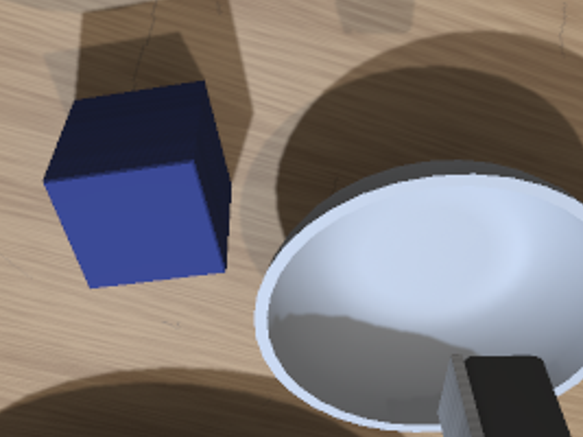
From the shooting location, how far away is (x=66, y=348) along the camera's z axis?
227 mm

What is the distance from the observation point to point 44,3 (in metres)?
0.15

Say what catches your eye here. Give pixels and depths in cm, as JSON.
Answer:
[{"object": "bowl", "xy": [437, 289], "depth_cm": 20.8}, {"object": "cube", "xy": [143, 186], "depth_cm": 14.9}]

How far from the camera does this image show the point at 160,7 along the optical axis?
156 mm

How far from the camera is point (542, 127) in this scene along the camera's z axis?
0.18 metres
